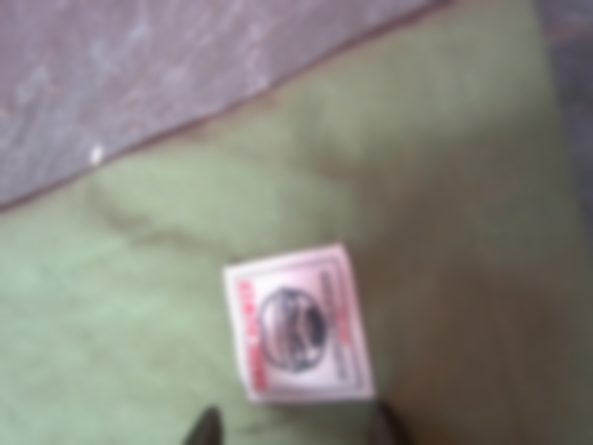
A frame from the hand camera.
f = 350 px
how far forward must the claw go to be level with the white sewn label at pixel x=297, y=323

2.3 cm

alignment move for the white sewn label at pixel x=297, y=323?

right by 0.3 cm, up by 1.5 cm

